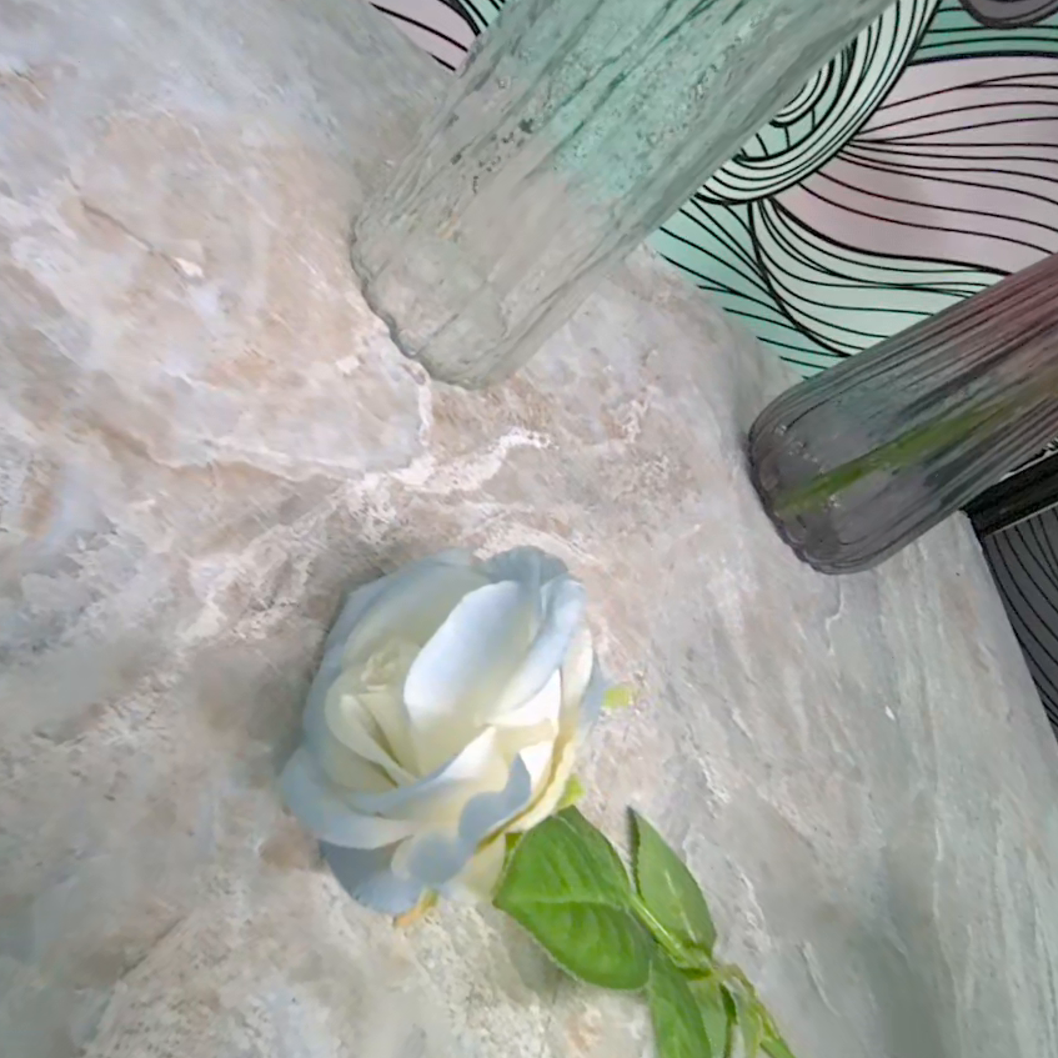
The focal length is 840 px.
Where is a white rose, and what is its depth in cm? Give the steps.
Pixel: (454, 696)
Edge pixels: (373, 905), (511, 551)
Span in the image = sqrt((511 - 373)^2 + (905 - 551)^2) = 380 px
Physical span ≈ 8.4 cm
Distance from the camera = focal length * physical span / span in the image = 840 * 8.4 / 380 = 18.6 cm
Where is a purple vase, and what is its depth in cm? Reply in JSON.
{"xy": [887, 441], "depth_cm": 42.4}
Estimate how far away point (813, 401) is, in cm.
44.2
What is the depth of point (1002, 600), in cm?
77.8
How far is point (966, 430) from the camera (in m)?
0.409
